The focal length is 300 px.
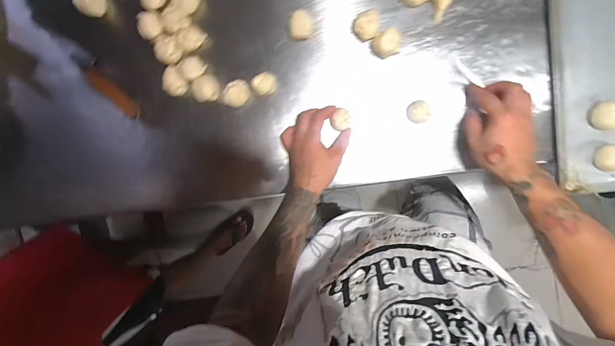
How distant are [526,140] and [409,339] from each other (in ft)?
1.107

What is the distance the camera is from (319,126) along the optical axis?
19.10 inches

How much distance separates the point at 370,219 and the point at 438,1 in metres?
0.370

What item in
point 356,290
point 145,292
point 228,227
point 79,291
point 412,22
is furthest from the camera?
point 228,227

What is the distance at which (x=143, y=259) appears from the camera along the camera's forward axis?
1.428 meters

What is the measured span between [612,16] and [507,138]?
26.6cm

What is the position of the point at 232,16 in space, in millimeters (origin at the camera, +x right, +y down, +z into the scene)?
(-132, -276, 526)

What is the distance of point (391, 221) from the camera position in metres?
0.465

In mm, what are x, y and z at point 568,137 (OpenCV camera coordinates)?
(419, -57, 476)

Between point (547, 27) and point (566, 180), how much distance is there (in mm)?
248

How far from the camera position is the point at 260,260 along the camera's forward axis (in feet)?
1.298

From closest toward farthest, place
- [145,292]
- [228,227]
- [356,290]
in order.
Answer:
[356,290] < [145,292] < [228,227]

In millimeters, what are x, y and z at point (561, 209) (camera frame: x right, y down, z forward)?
(314, 46, 367)

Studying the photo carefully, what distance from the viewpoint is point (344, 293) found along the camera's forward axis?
1.113ft

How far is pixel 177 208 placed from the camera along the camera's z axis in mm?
1516

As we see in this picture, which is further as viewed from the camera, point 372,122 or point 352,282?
point 372,122

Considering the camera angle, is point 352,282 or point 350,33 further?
point 350,33

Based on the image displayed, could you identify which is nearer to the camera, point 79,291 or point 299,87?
point 299,87

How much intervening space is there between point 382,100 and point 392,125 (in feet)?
0.161

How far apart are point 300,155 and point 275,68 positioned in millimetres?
158

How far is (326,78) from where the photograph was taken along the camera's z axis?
0.531 meters

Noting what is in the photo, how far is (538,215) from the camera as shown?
1.258 ft

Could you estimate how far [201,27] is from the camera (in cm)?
52.3
